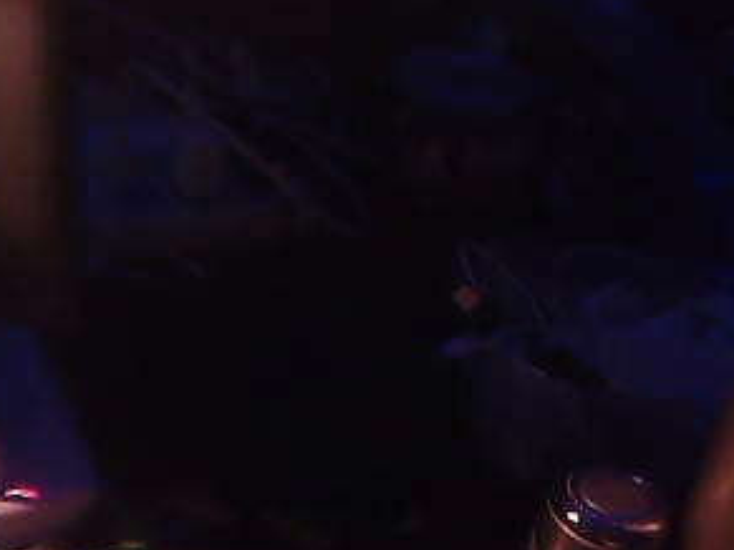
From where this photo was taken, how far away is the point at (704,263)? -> 73.2 cm
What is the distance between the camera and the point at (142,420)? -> 64.9 cm
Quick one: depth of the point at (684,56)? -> 80.1 cm
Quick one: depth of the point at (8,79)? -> 44.1 cm
